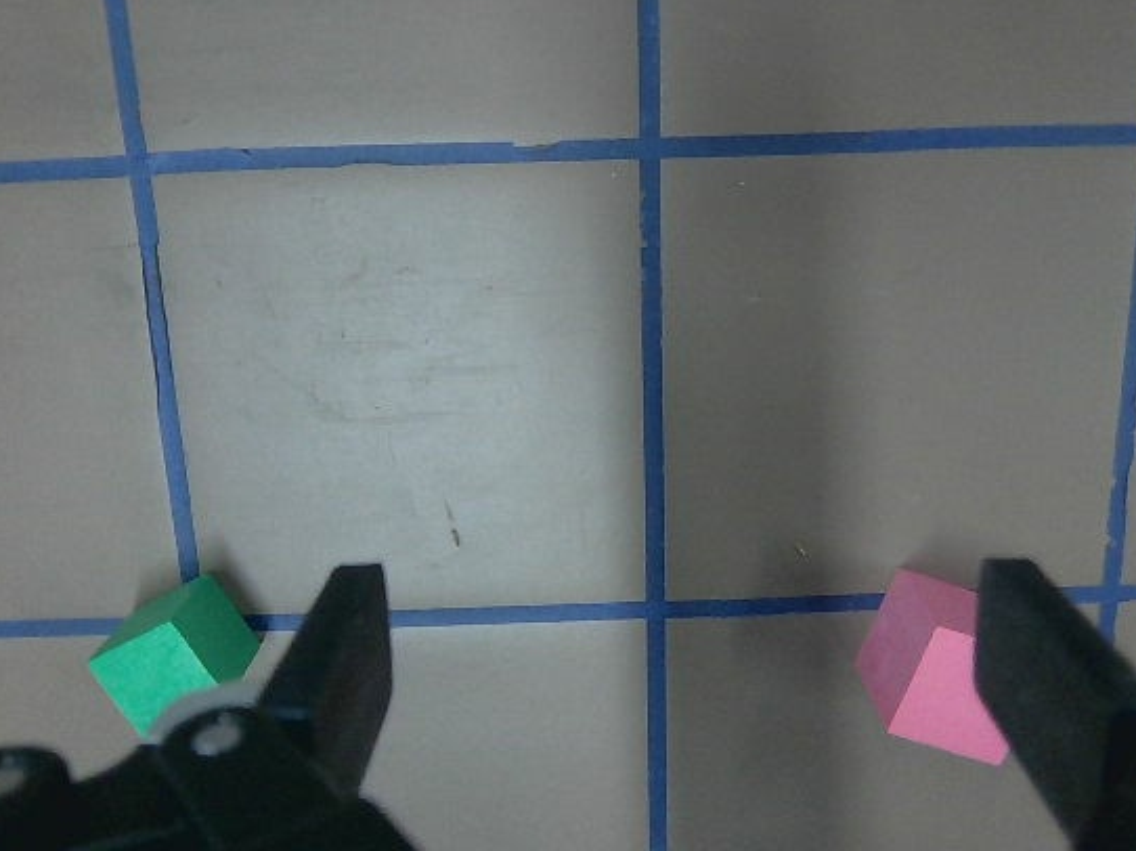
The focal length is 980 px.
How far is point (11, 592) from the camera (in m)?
0.501
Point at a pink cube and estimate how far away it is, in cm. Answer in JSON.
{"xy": [935, 661], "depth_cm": 45.5}
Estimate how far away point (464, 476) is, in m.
0.492
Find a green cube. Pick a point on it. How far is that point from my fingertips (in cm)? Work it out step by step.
Where the fingertips would meet: at (680, 583), depth ≈ 15.9 cm
Green cube: at (172, 652), depth ≈ 46.1 cm
Forward = object depth - fingertip depth = 46.1 - 15.9 = 30.2 cm
Right of the fingertips ≈ -21.7 cm
Down from the fingertips ≈ 10.6 cm
Distance = √(forward² + right² + down²) = √(30.2² + (-21.7)² + 10.6²) = 38.7 cm
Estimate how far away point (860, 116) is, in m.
0.455
